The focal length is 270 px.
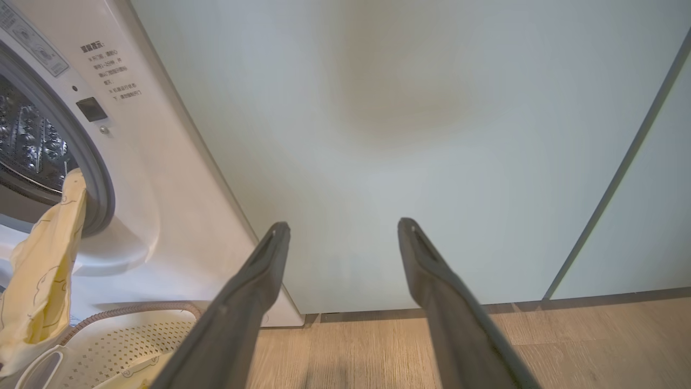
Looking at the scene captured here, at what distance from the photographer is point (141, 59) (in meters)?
0.20

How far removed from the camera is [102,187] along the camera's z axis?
1.033 ft

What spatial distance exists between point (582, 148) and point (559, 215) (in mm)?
93

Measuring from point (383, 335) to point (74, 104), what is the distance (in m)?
0.55

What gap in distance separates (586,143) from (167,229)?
18.64 inches

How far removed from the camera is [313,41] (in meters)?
0.19

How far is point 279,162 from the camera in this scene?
0.856 ft

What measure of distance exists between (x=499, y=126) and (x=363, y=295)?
317 mm

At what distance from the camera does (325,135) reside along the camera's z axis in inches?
9.41

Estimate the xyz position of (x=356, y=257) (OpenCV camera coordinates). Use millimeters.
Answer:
(16, 86, 362)

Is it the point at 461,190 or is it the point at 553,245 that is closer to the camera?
the point at 461,190

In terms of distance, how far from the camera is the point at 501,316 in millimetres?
490

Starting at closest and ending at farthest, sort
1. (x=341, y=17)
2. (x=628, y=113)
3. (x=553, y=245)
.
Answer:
(x=341, y=17) < (x=628, y=113) < (x=553, y=245)

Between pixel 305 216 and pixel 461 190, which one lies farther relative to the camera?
pixel 305 216

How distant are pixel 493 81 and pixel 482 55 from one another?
23 millimetres

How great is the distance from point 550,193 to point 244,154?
323mm

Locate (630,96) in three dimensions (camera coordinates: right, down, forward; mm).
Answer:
(243, -84, 209)

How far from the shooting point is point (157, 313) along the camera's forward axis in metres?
0.46

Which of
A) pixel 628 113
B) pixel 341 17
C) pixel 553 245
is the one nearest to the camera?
pixel 341 17

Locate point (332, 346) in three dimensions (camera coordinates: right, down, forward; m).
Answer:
(-0.023, 0.289, 0.499)

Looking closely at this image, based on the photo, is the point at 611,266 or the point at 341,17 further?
the point at 611,266

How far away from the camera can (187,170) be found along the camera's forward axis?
10.69 inches

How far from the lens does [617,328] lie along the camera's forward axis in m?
0.43
